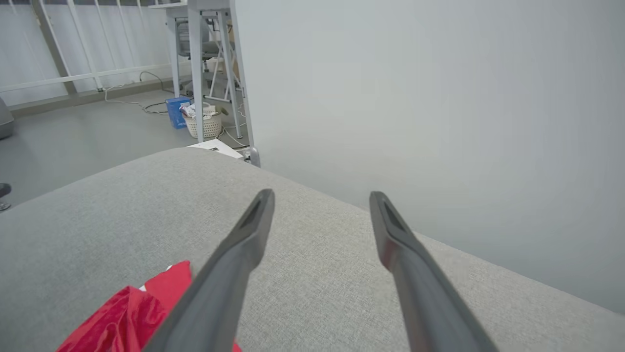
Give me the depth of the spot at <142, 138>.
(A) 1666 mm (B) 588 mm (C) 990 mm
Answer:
A
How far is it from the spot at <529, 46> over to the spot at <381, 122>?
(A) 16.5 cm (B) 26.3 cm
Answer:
B
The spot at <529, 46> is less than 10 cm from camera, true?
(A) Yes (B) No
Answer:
B
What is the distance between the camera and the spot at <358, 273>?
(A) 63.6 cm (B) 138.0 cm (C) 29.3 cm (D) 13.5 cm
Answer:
C
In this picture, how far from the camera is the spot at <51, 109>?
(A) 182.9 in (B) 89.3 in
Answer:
B
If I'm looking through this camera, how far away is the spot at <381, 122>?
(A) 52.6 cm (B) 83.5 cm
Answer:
A
